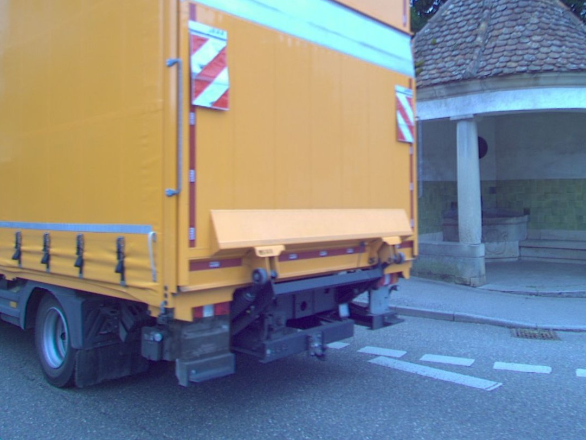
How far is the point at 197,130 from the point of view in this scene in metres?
2.81

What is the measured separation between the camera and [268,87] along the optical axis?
2.55 m

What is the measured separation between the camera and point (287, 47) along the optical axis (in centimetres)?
255

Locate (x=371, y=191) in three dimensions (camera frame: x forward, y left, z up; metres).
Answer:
(3.10, -0.45, 0.16)

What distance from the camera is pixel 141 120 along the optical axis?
326cm

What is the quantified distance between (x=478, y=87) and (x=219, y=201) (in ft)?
7.95

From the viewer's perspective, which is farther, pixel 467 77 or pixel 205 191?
pixel 467 77

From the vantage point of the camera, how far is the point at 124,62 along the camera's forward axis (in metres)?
3.37

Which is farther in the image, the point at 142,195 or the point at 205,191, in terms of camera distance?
the point at 142,195

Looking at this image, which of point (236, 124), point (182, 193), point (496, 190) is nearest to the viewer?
point (236, 124)

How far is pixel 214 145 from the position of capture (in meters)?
2.66

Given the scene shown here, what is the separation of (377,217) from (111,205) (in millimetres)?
1677

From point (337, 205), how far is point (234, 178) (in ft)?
1.96

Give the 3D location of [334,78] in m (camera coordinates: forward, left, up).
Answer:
(2.84, -0.22, 0.73)

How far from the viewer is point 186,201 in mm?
2811

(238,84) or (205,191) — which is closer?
(238,84)

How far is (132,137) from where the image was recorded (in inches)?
131

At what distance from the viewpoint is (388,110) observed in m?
3.21

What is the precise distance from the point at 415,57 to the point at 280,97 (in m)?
1.36

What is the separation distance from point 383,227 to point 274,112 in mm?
971

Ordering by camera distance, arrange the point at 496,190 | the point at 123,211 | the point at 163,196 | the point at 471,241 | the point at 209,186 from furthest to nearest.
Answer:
the point at 496,190 → the point at 471,241 → the point at 123,211 → the point at 163,196 → the point at 209,186

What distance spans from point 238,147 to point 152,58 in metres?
1.08

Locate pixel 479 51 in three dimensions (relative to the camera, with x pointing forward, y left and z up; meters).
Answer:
(4.11, -1.47, 1.29)
